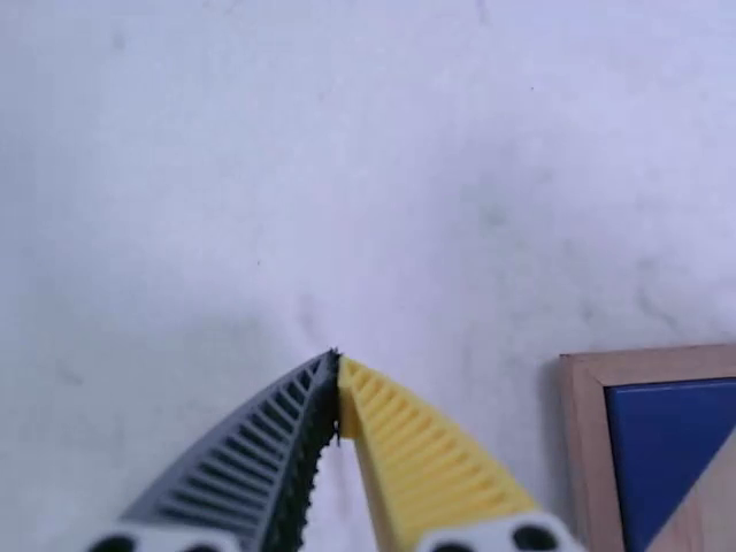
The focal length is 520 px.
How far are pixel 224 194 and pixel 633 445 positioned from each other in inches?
5.74

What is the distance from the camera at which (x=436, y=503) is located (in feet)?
0.28

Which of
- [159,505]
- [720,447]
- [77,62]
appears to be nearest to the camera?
[159,505]

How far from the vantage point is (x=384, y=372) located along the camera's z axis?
161mm

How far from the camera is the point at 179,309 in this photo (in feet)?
0.53

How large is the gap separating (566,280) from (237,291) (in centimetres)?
10.5

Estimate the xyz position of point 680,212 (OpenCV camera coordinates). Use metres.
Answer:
(0.103, -0.021, 0.172)

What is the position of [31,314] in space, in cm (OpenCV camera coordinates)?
(-10.4, 1.2, 16.1)

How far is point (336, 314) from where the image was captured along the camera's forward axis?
163 mm

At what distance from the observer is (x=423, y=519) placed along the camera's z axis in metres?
0.08

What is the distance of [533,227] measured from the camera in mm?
170

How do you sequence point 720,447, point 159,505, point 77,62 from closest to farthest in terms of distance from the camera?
point 159,505 → point 720,447 → point 77,62

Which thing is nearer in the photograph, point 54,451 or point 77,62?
point 54,451

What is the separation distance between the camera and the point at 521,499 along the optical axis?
0.277ft

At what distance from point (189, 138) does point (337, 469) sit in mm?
116

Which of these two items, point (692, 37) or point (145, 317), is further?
point (692, 37)

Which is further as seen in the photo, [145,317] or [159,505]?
[145,317]

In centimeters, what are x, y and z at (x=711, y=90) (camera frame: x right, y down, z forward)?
(11.9, -6.4, 18.0)

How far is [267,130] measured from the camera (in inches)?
6.81

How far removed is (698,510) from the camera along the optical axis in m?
0.15

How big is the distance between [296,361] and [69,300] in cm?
7.3

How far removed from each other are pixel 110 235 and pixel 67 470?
2.82 inches
